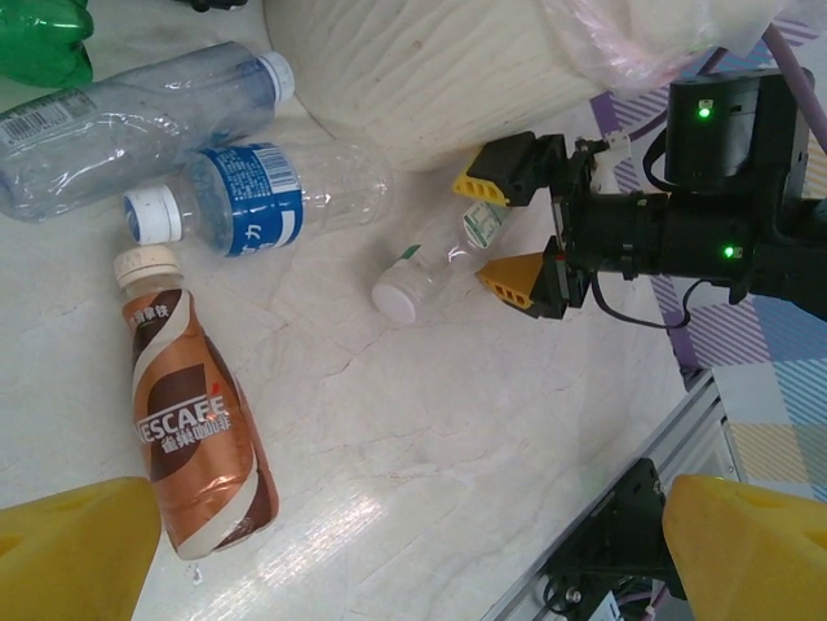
Question: How would the gripper need to translate, in its own coordinates, for its tips to touch the green bottle at pixel <44, 32>?
Answer: To bring the fingertips to the green bottle at pixel <44, 32>, the gripper must move 17.7 cm left, 8.7 cm up and 21.3 cm forward.

Question: fingertips to the blue-labelled bottle at pixel <248, 199> under 18 cm?
Answer: no

Question: How far forward is the brown bottle at pixel <204, 458>, measured from the fingertips along where the gripper points?
Answer: Measured along the approach axis, the fingertips are short of the brown bottle at pixel <204, 458> by 12.4 cm.

Question: Operator check: the brown bottle at pixel <204, 458> left or right of TCP?
Answer: From the hand's current position, the brown bottle at pixel <204, 458> is to the left.

